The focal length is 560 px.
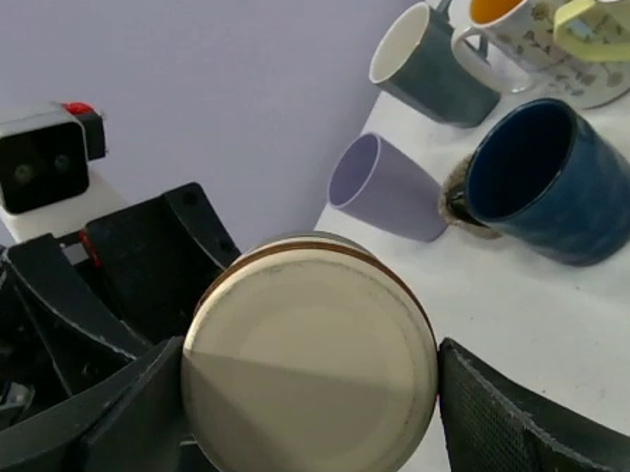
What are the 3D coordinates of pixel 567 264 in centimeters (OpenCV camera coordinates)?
(17.8, 2.0, 38.9)

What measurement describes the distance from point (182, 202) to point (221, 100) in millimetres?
514

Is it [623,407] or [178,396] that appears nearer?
[178,396]

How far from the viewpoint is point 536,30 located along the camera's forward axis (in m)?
0.384

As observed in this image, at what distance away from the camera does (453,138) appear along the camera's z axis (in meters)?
0.593

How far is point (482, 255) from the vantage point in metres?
0.475

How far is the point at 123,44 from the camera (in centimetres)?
70.6

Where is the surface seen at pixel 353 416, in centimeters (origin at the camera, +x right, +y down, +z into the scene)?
(0.9, 4.3, 12.9)

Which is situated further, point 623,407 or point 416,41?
point 416,41

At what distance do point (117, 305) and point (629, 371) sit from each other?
290mm

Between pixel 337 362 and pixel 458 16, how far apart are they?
0.668 m

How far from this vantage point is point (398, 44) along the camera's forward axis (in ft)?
1.796

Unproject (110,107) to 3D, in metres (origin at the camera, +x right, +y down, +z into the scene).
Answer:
(-0.259, -0.162, 0.712)

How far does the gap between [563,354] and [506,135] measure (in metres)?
0.156

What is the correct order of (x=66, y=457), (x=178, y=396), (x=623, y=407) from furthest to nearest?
(x=623, y=407) > (x=178, y=396) > (x=66, y=457)

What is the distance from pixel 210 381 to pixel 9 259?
0.140 metres

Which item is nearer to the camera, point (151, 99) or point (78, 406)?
point (78, 406)

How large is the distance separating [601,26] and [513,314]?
0.205m

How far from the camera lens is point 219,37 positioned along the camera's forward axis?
74.9 centimetres

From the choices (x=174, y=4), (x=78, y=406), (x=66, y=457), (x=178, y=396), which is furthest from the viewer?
(x=174, y=4)

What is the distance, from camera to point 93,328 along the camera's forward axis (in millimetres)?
208

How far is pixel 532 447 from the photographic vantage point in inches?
3.13

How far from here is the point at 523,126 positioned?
388mm
